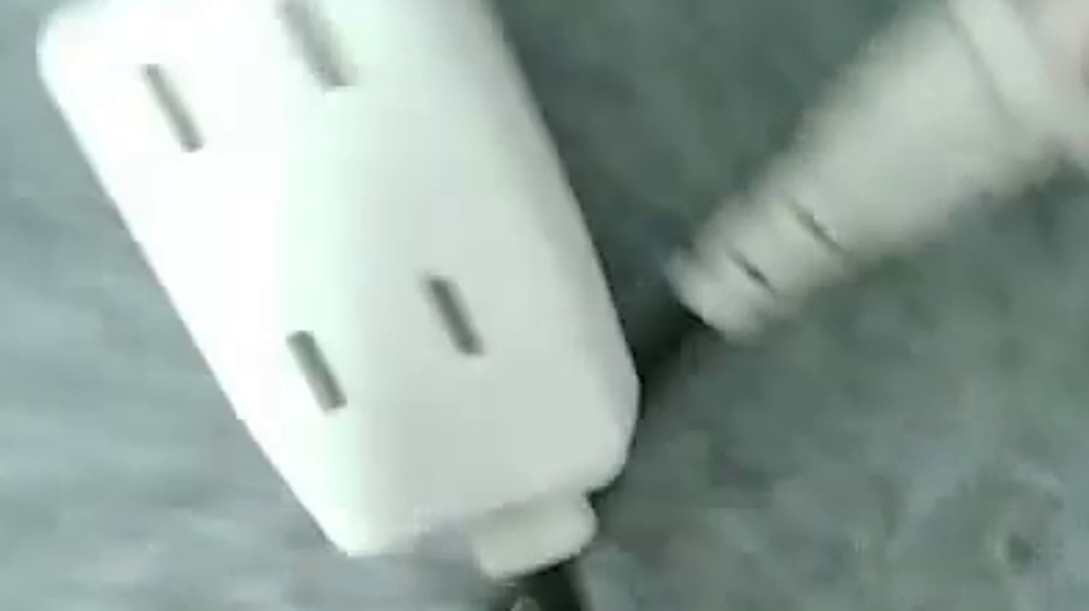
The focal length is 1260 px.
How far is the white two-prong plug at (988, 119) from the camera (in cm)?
9.9
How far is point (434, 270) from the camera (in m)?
0.09
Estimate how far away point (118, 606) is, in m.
0.12
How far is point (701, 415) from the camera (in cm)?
11.1
